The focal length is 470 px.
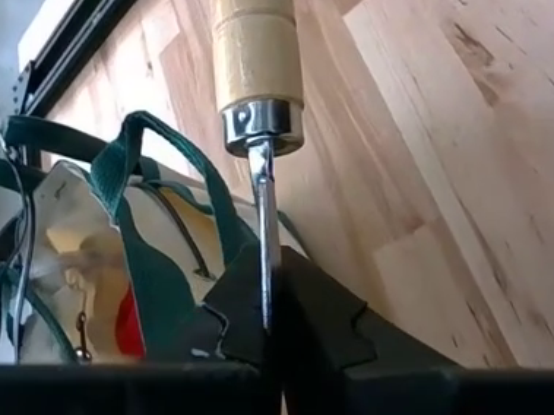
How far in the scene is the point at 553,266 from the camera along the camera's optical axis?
0.216 m

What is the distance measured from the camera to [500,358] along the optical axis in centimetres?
22.5

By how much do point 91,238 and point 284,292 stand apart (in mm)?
178

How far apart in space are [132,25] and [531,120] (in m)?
0.394

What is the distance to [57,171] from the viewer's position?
0.219 metres

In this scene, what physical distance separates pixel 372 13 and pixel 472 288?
16.8 cm

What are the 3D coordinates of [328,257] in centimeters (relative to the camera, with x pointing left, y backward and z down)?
(-3.0, -29.0, 3.0)

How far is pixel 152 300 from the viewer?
6.55 inches

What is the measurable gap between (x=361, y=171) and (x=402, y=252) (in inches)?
2.07

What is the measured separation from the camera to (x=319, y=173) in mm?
302

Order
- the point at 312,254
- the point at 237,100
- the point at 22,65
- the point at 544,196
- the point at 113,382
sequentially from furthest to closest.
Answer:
the point at 22,65
the point at 312,254
the point at 544,196
the point at 237,100
the point at 113,382

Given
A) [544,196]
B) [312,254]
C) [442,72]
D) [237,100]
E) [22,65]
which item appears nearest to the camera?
[237,100]

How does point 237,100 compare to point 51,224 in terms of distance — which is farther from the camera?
point 51,224

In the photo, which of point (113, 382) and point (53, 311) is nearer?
point (113, 382)

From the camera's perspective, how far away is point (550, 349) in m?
0.214

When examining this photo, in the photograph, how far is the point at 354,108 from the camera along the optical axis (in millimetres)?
290

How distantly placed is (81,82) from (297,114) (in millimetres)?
517

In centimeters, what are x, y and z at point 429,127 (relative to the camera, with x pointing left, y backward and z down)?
(-8.0, -25.9, -4.3)

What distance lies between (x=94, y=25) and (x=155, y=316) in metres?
0.434

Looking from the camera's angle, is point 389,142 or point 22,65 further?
point 22,65

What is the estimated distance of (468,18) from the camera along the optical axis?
0.825 ft

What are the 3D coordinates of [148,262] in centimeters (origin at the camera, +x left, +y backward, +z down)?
(4.7, -17.0, 2.0)

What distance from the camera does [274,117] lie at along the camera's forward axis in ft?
0.299
